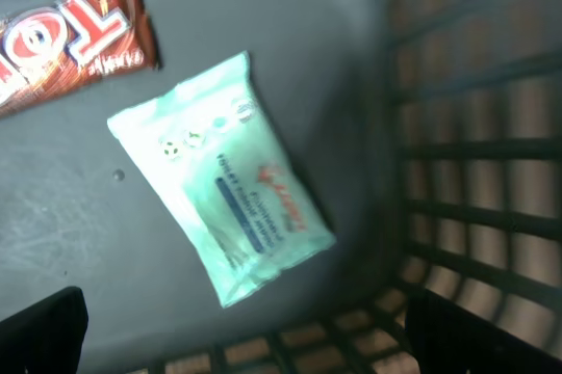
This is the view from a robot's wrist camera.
What's the camera depth reading for the mint-green packet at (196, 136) in millimeters?
=> 187 millimetres
In the gripper's camera frame: up or down to point at the long red bar wrapper?
=> up
how do i move the hand so it points straight at the mint-green packet, left/right and up/down
I need it in millimeters.
=> 26 millimetres to the left, 15 millimetres up
right of the claw: the long red bar wrapper? Return a boolean.
=> false
